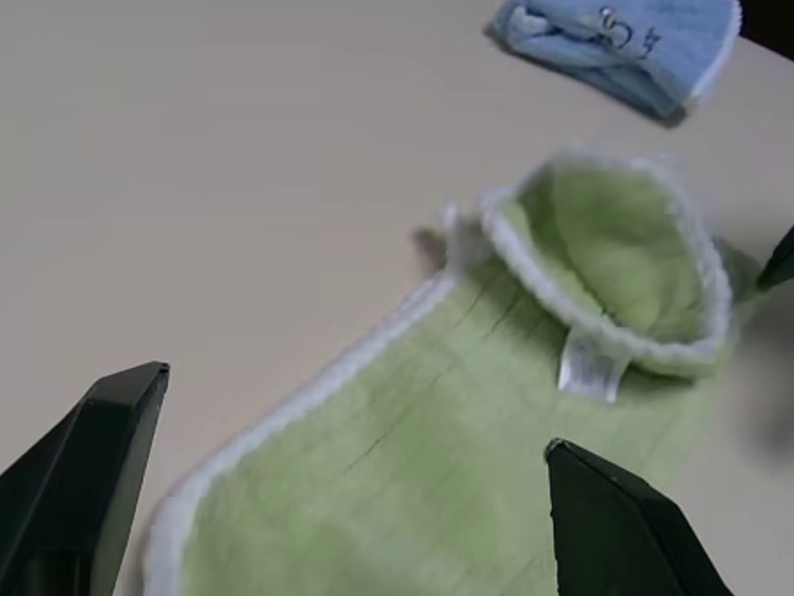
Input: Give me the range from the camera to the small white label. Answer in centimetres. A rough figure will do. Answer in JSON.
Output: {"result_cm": 27}
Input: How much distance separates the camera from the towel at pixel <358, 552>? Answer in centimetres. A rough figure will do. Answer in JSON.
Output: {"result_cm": 21}
